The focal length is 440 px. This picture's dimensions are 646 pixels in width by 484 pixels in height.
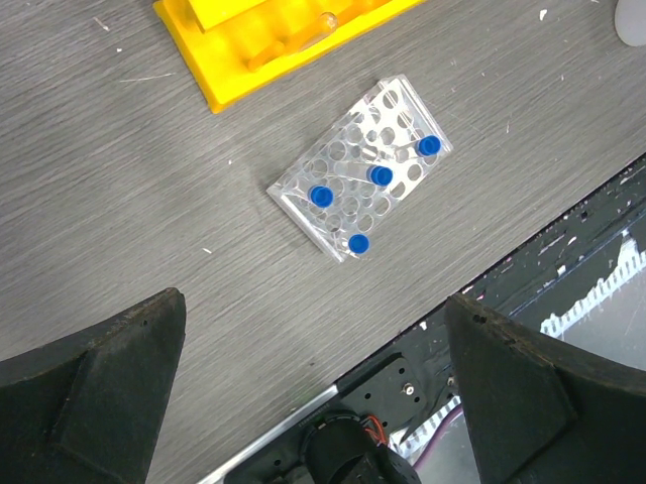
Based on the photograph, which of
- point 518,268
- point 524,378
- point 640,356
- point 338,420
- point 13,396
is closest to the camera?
point 13,396

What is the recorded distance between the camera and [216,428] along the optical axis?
37.0 cm

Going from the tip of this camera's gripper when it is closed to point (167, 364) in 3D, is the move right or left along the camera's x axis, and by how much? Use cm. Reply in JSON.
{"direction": "left", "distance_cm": 4.4}

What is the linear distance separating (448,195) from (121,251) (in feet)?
0.923

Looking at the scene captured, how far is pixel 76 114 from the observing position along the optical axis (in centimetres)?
28.5

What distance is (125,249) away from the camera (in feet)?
1.031

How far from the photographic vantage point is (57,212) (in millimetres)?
293

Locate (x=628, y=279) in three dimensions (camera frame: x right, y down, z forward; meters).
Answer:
(0.364, 0.045, 0.518)

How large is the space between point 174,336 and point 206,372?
0.236m

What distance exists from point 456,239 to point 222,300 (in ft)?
0.739

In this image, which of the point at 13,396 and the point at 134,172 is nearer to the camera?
the point at 13,396

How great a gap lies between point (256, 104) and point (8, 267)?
0.205 meters

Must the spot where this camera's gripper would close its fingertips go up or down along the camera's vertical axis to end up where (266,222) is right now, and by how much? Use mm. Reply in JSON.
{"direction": "up", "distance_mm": 34}

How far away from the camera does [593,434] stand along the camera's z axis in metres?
0.068

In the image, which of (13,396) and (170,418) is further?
(170,418)

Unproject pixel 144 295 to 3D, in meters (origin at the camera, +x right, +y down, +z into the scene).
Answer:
(-0.134, 0.041, 0.326)

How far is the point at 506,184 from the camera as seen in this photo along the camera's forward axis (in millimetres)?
425

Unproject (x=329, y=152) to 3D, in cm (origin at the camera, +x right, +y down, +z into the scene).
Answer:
(0.5, -6.7, 32.7)

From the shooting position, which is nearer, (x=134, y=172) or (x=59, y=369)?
(x=59, y=369)

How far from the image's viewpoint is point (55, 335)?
12.17 inches

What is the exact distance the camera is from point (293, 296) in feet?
1.213

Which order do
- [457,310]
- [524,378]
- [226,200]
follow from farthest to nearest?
1. [226,200]
2. [457,310]
3. [524,378]

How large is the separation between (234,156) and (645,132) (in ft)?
1.484

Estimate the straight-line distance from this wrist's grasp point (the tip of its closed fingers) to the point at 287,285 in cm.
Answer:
21.9

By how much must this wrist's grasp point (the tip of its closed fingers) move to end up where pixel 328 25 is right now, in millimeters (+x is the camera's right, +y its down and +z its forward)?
(6, -140, 95)

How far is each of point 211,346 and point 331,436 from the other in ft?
0.422

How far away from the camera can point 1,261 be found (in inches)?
11.33
